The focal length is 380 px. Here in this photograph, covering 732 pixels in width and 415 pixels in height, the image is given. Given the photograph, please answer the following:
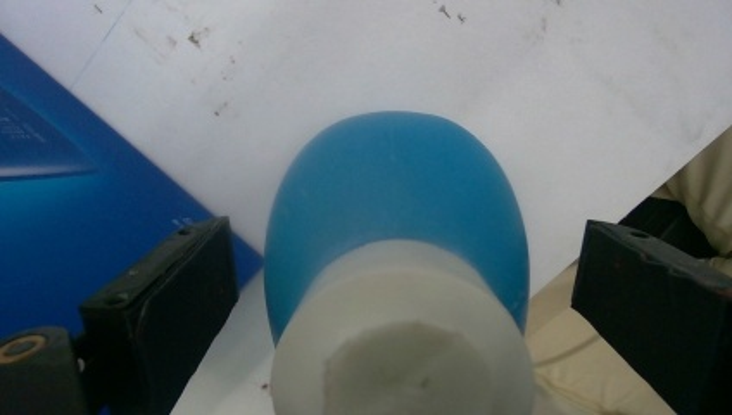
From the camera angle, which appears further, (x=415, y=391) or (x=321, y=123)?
(x=321, y=123)

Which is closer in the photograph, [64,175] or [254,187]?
[64,175]

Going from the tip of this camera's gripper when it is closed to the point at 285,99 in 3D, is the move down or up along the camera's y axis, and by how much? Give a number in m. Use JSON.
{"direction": "up", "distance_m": 0.073}

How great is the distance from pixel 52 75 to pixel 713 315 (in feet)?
1.02

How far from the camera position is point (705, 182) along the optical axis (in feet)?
1.23

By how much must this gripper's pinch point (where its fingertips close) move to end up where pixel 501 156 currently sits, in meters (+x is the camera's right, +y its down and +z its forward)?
(0.073, -0.039, 0.116)

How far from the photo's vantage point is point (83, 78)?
0.734 ft

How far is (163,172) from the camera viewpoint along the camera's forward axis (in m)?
0.23

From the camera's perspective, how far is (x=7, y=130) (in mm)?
162

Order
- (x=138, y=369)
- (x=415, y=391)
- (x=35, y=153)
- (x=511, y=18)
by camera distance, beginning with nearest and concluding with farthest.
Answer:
(x=415, y=391) → (x=138, y=369) → (x=35, y=153) → (x=511, y=18)

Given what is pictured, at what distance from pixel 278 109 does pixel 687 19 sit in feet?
0.79

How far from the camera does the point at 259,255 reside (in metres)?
0.24

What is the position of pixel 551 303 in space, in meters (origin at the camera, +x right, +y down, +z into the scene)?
(0.188, 0.097, 0.380)

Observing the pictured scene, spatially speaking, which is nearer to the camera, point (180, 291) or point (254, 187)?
point (180, 291)

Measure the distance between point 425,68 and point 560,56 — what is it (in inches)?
3.12

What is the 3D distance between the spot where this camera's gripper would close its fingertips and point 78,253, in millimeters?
122

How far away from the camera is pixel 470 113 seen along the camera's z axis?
22.6cm

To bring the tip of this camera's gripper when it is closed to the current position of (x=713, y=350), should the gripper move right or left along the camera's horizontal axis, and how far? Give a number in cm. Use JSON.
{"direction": "right", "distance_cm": 4.8}

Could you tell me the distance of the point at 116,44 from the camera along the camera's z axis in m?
0.22

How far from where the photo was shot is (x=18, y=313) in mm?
106

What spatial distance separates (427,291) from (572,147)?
22.7 cm

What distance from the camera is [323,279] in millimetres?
50

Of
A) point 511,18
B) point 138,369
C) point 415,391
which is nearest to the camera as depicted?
point 415,391

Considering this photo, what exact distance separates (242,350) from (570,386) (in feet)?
1.05

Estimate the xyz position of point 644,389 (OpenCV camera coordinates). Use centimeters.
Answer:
(26.7, 17.4, 35.7)

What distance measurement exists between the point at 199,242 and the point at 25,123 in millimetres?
158

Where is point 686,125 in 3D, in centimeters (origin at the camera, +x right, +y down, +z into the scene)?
(19.0, -4.9, 22.0)
